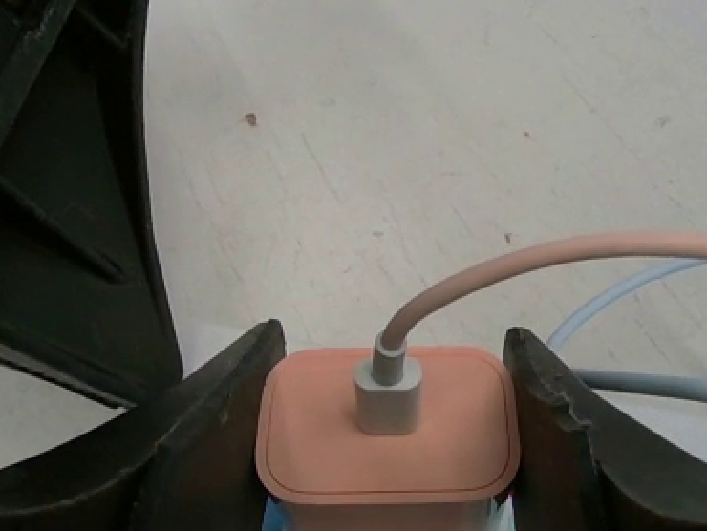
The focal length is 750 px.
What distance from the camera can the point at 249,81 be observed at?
0.294 metres

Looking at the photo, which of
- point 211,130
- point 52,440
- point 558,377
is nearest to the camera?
point 558,377

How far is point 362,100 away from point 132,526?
0.230m

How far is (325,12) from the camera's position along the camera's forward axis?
0.315m

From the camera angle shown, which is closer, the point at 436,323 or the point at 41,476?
the point at 41,476

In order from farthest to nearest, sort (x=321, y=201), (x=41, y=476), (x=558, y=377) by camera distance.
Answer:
(x=321, y=201) → (x=558, y=377) → (x=41, y=476)

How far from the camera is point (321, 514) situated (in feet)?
0.399

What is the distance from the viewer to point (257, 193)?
26.3 cm

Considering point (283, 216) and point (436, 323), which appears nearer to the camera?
point (436, 323)

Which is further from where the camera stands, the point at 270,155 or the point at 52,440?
the point at 270,155

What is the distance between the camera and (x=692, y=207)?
247mm

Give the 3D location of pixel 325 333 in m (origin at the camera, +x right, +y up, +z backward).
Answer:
(-0.008, -0.021, -0.230)

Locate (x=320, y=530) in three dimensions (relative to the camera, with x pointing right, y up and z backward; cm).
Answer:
(-0.6, -4.5, -12.9)

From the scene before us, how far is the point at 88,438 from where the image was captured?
0.310 ft

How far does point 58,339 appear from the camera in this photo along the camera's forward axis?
15.5 centimetres

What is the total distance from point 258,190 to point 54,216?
116 millimetres

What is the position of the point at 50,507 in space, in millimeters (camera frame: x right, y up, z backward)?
(-25, -20, -64)

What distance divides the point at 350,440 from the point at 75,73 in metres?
0.092

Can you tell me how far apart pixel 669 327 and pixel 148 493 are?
18.7cm

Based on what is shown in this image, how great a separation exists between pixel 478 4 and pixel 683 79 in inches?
3.56

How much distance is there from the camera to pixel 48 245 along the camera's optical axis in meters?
0.151

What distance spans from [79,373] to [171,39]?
0.191 metres

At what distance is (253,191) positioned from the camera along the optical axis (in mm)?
263
